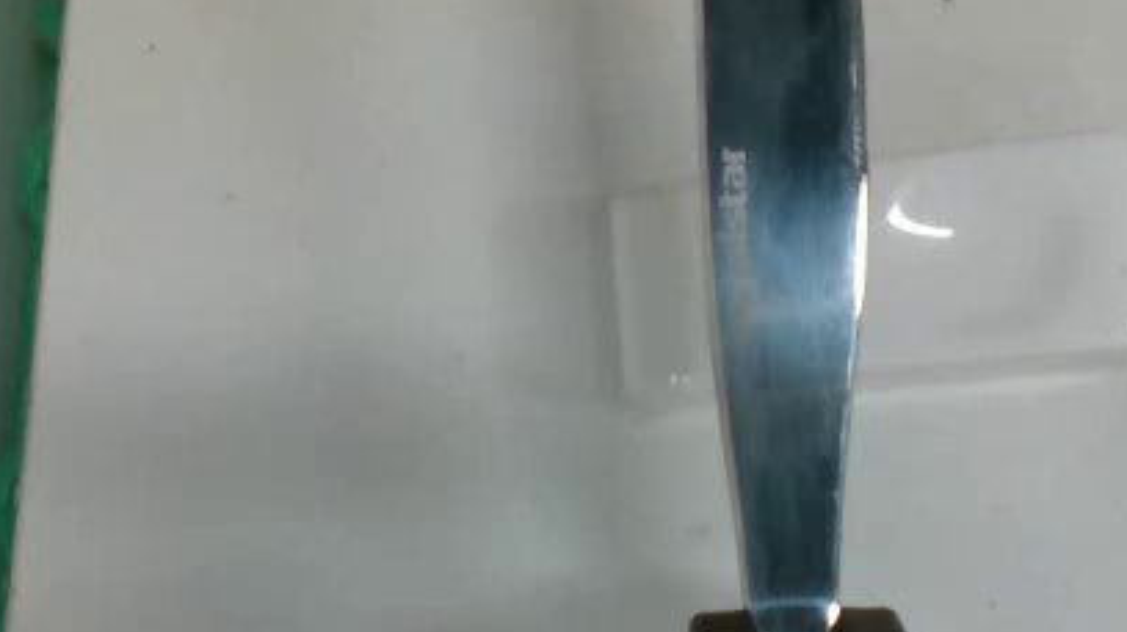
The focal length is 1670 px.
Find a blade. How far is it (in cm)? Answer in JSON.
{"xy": [785, 122], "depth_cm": 17.9}
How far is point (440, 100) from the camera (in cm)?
27.0
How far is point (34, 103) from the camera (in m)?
0.520
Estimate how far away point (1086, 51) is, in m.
0.248
